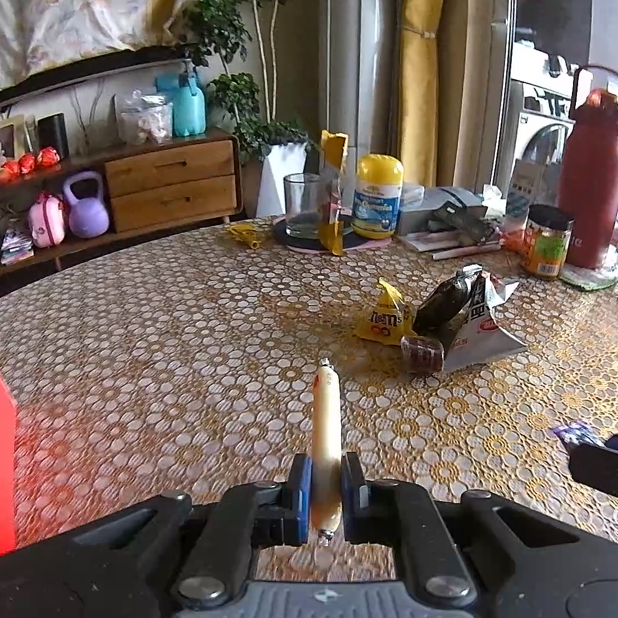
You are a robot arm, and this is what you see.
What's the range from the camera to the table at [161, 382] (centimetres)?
About 32.4 centimetres.
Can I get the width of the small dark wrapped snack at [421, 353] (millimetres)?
About 33 millimetres.
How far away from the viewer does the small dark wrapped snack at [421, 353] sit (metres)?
About 0.316 metres.
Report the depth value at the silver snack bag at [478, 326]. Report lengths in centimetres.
About 32.2 centimetres.
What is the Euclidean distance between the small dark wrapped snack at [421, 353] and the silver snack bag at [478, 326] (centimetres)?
About 5.5 centimetres.
